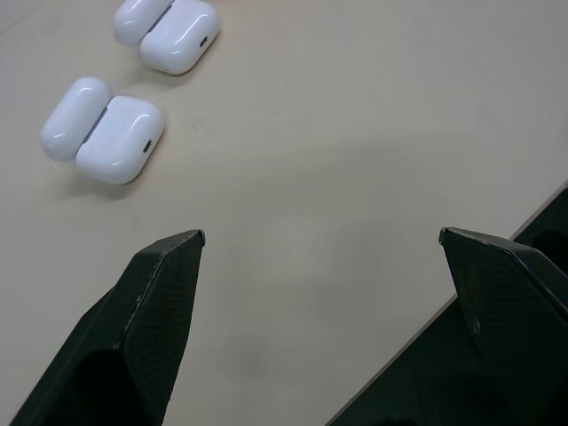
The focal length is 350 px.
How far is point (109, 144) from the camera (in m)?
0.179
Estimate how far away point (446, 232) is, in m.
0.097
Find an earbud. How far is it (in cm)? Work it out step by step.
Position in the image: (174, 31)
Edge pixels: (115, 37), (214, 37)
Size in the image = 214 - 115 = 99 px
Physical size: about 5.6 cm
Distance from the camera = focal length * physical size / size in the image = 350 * 5.6 / 99 = 19.8 cm
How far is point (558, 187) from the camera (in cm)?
14.2
